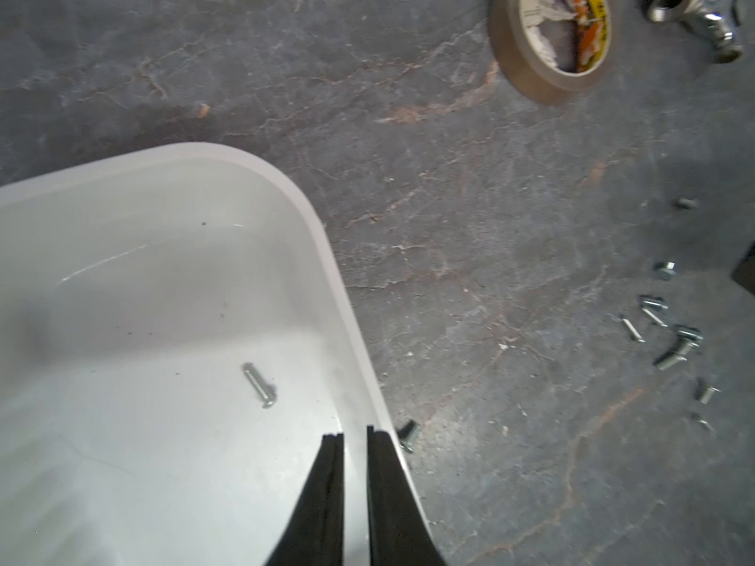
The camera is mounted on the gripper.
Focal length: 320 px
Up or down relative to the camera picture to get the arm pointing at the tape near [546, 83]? Head up to aim at the tape.
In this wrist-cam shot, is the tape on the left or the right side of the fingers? Going by the photo, right.
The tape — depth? Close to 22.3 cm.
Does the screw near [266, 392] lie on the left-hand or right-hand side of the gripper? Left, I think.
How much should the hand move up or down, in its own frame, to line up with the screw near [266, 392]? It's 5.0 cm down in the gripper's frame.
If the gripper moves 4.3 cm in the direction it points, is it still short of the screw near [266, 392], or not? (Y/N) Y
